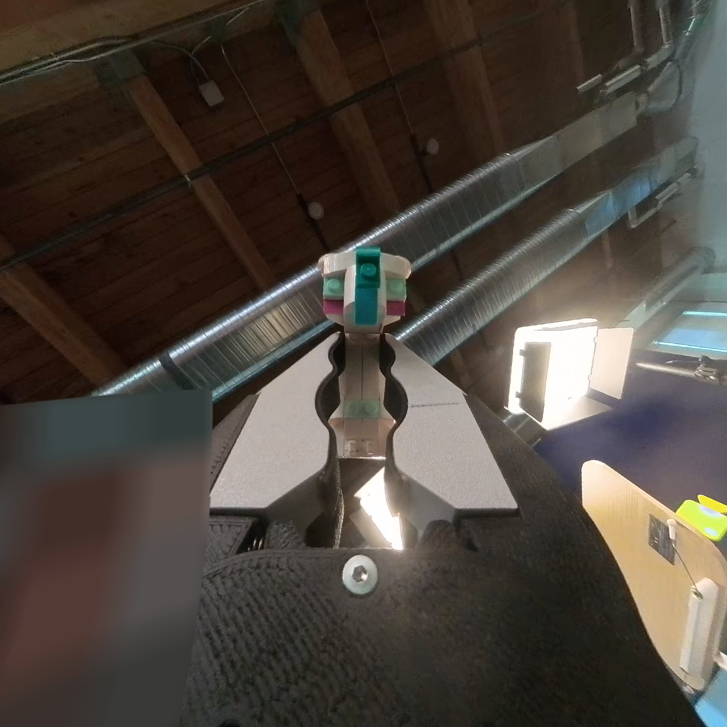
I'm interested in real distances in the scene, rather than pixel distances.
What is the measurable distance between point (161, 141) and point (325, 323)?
151.1cm

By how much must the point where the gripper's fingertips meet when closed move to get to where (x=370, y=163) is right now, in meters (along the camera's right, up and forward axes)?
(0.053, 1.564, 2.252)

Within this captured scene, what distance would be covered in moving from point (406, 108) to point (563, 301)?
2.793 m

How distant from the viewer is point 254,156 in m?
2.337

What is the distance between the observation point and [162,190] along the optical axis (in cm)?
180.7

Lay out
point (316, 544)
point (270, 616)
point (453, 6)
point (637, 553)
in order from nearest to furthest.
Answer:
point (270, 616)
point (316, 544)
point (637, 553)
point (453, 6)

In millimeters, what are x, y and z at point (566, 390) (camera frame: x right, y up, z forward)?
(517, -68, 776)

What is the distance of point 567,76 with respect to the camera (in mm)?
3091

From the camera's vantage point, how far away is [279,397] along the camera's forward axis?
95mm

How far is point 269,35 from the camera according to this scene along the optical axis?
2.211m

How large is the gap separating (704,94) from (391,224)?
3968 mm

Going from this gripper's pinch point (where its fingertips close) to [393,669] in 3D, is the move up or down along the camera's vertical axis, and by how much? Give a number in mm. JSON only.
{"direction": "down", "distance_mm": 54}

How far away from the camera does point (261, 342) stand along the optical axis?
6.699 feet

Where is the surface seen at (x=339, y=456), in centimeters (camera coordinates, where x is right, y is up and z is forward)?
(-1.1, -4.3, 14.0)

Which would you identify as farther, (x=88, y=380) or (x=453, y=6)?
(x=453, y=6)

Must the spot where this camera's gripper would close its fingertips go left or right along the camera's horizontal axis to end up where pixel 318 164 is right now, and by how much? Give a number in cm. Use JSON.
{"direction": "left", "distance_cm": 37.6}

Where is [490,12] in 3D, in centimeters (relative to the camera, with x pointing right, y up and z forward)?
(117.9, 325.6, 283.0)

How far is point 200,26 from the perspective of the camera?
6.176 feet

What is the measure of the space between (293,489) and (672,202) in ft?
19.420

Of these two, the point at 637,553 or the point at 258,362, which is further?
the point at 258,362

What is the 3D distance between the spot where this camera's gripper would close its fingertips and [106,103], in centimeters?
295.4

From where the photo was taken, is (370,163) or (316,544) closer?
(316,544)

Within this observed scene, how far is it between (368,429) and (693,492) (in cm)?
193.7

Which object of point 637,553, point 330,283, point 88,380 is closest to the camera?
point 330,283

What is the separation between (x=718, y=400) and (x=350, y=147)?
2.866 m

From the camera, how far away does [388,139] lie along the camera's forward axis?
8.923 feet

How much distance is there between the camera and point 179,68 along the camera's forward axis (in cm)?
204.9
